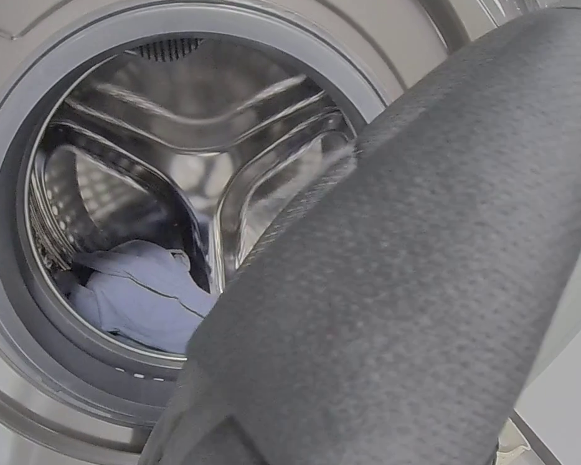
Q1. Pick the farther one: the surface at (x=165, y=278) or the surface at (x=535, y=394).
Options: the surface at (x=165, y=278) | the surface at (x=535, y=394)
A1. the surface at (x=535, y=394)

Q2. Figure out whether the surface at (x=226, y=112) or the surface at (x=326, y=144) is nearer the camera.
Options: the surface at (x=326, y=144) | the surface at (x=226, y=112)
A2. the surface at (x=226, y=112)

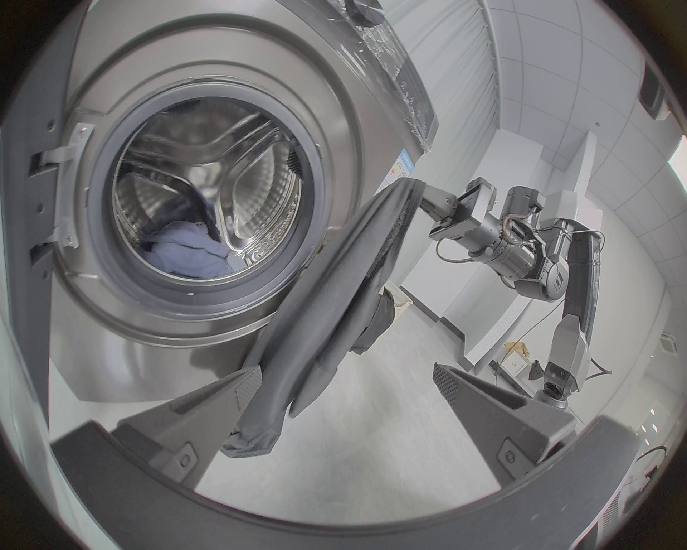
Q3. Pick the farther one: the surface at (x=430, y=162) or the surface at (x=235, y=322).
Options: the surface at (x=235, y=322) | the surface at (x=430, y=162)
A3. the surface at (x=430, y=162)

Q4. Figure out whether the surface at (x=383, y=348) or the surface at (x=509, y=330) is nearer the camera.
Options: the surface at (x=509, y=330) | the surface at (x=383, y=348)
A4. the surface at (x=383, y=348)

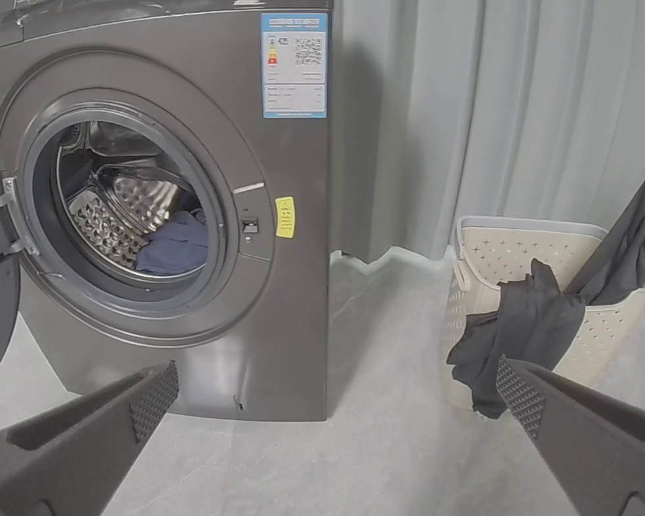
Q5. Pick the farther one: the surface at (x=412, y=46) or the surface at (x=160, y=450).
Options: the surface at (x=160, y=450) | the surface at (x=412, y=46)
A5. the surface at (x=412, y=46)

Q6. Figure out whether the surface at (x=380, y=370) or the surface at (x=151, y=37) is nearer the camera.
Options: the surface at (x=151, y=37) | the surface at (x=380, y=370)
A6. the surface at (x=151, y=37)

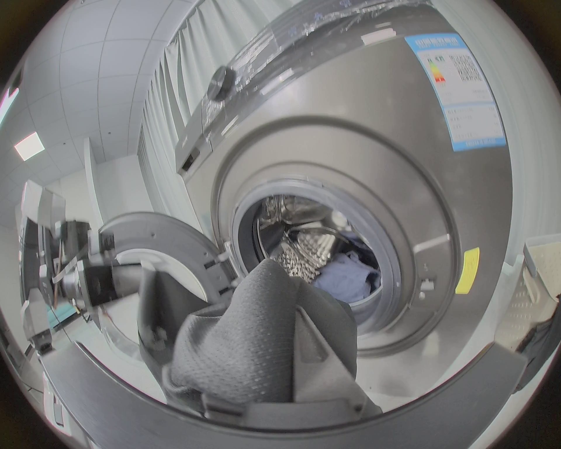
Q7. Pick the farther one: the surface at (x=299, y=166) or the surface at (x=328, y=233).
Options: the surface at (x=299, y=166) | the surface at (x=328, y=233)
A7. the surface at (x=328, y=233)

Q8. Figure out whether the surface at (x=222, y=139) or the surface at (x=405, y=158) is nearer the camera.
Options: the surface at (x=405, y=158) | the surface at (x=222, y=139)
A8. the surface at (x=405, y=158)

